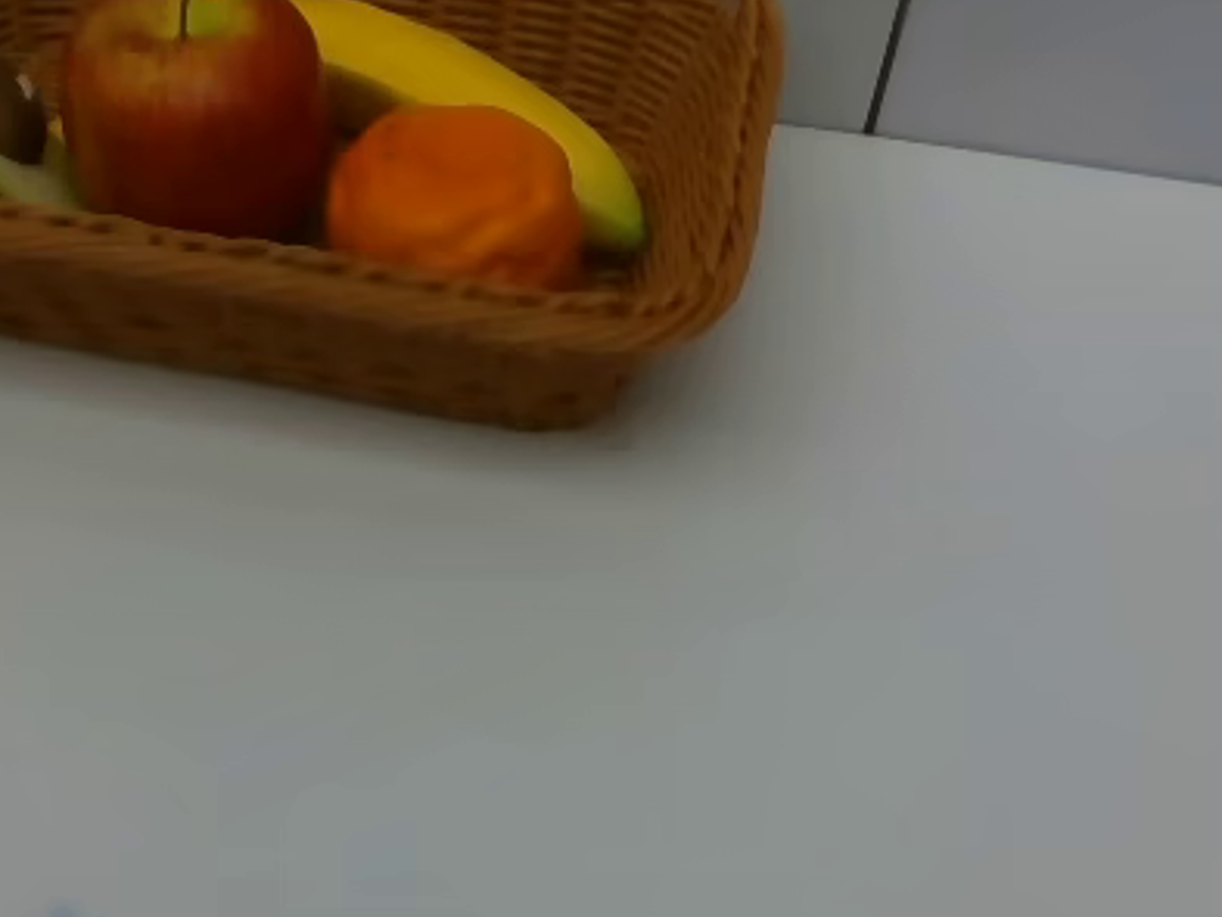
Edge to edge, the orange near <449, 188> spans 0.07 m.
